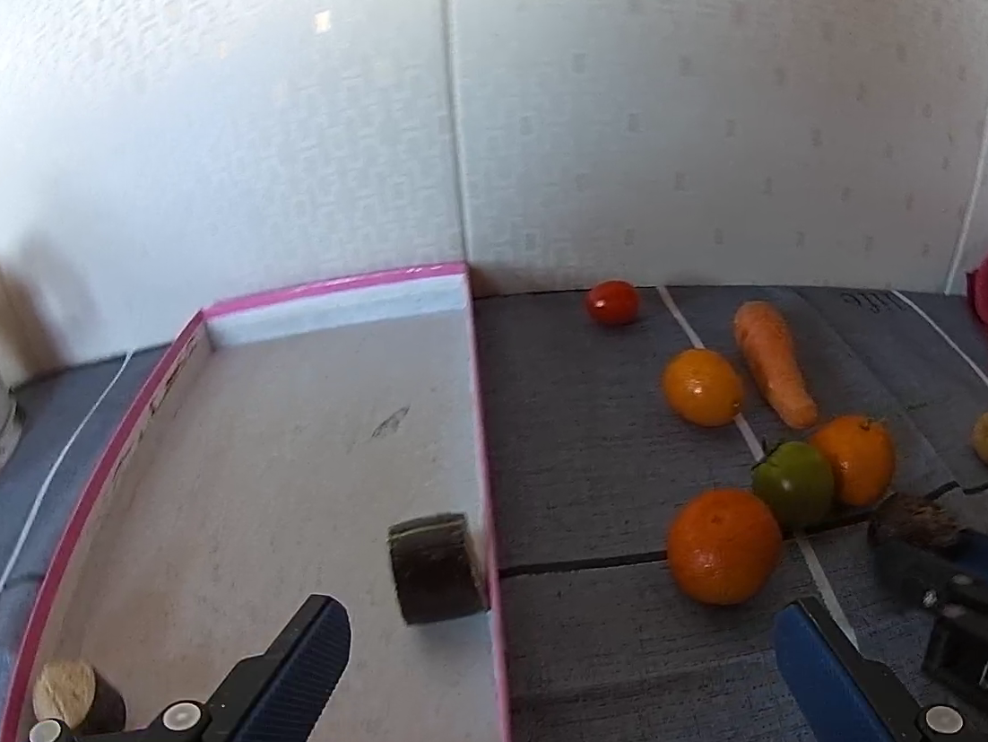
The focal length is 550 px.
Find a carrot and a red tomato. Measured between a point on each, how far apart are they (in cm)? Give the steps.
Carrot: pixel (772, 363), depth ≈ 25.5 cm
Red tomato: pixel (613, 302), depth ≈ 30.6 cm
Gap across the image ≈ 8.4 cm
Depth gap = 30.6 - 25.5 = 5.1 cm
Distance = sqrt(gap across the image^2 + depth gap^2) = sqrt(8.4^2 + 5.1^2) = 9.8 cm
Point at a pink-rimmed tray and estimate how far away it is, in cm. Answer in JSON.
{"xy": [250, 463], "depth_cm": 23.5}
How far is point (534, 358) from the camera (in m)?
0.29
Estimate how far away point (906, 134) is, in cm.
28.5
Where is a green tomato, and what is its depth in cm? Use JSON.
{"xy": [793, 481], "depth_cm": 19.0}
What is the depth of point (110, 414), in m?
0.27
